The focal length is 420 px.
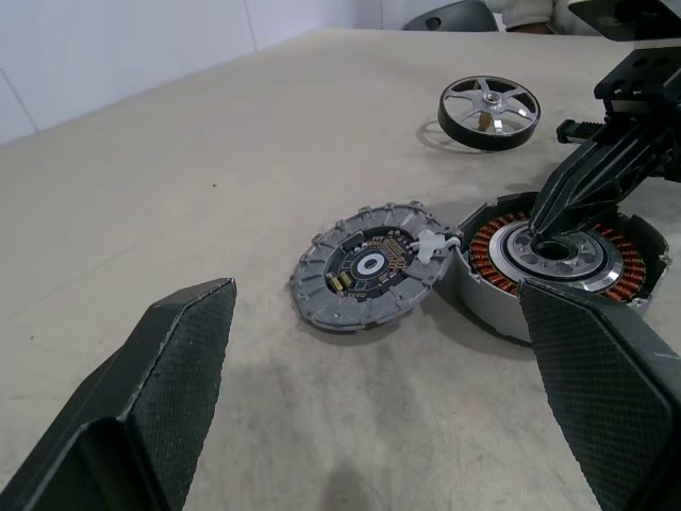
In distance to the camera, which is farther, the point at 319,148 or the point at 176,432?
the point at 319,148

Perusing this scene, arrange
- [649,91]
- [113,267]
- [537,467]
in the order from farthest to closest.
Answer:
[113,267] → [649,91] → [537,467]

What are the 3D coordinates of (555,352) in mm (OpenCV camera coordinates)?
(45, 20, 87)

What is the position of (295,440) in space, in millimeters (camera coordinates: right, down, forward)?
(-19, 77, 174)

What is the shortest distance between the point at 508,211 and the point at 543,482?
0.460 feet

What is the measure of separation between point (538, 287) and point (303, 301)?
0.151 m

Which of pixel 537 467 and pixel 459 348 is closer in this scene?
pixel 537 467

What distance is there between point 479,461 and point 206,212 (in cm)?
26.1

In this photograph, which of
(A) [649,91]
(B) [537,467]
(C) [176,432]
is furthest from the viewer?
(A) [649,91]

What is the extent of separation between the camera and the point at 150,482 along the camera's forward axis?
61 millimetres

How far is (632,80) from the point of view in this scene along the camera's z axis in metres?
0.197

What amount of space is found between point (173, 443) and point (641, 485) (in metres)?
0.073

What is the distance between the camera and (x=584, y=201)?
0.643 feet

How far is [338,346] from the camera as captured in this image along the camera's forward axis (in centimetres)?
20.9

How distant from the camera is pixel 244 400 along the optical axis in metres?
0.192

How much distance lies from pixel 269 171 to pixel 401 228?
0.171m

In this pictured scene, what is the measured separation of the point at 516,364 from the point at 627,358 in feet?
0.424

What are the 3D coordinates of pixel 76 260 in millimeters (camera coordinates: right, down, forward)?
(-196, 3, 306)

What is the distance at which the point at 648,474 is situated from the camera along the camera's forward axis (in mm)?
60

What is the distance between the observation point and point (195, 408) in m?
0.077

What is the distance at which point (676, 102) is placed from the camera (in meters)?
0.186

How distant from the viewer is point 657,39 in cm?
19.4

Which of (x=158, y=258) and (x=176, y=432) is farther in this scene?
(x=158, y=258)
